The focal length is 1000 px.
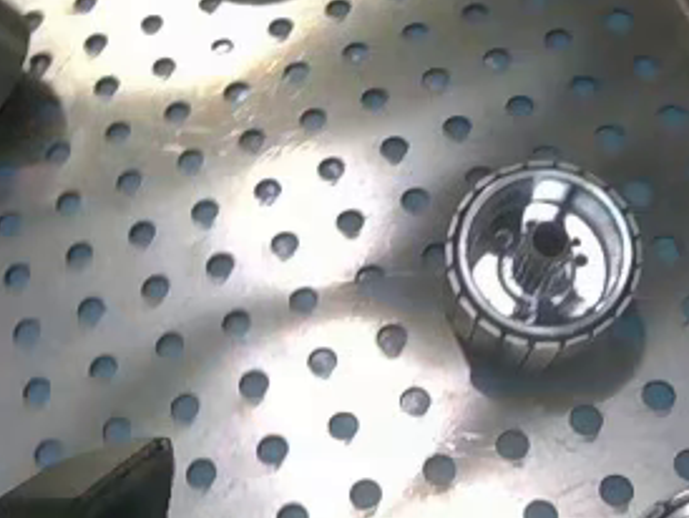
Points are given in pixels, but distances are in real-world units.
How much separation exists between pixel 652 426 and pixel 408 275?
0.189ft

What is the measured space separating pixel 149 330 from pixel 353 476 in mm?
55

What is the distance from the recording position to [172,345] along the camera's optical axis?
0.685ft

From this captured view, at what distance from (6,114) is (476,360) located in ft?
0.434

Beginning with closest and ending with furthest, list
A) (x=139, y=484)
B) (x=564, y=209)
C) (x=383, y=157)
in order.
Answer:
(x=139, y=484)
(x=564, y=209)
(x=383, y=157)

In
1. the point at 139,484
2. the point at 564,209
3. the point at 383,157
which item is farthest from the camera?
the point at 383,157

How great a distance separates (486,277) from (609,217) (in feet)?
0.081

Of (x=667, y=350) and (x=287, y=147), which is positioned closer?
(x=667, y=350)

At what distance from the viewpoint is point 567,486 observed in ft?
0.592

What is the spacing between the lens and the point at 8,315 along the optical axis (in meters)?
0.218

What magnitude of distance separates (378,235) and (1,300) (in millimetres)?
85

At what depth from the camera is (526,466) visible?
184mm

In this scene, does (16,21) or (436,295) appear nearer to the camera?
(436,295)

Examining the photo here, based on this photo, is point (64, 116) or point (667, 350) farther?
point (64, 116)

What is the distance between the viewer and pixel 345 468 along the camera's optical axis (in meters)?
0.189

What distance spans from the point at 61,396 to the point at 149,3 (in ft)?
0.350

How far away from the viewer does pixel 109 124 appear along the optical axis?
0.240 metres

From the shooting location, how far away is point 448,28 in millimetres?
237

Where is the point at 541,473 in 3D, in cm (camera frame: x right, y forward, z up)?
(3.7, 18.2, -4.1)

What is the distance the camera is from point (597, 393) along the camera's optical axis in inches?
7.41

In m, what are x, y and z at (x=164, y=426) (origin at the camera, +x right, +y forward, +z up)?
(-0.036, 0.198, -0.034)

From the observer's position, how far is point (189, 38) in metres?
0.250

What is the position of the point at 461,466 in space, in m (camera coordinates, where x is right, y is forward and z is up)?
(0.022, 0.186, -0.040)
